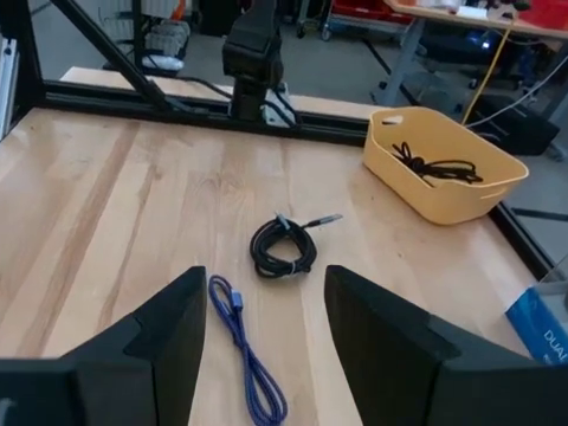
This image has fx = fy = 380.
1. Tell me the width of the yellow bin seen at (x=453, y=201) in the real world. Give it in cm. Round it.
20 centimetres
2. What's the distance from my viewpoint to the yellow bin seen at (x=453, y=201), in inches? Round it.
19 inches
